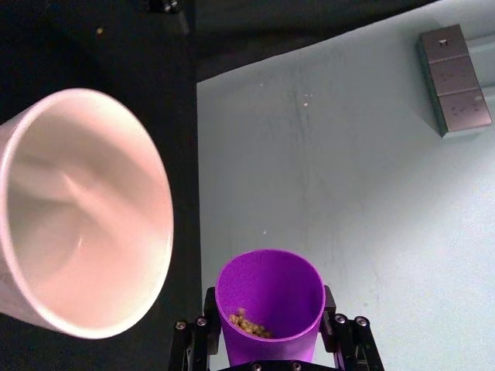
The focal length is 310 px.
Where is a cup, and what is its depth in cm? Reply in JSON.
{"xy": [87, 216], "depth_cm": 23.0}
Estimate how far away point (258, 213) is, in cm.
75.8
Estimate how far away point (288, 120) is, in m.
0.797
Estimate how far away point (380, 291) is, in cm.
64.5
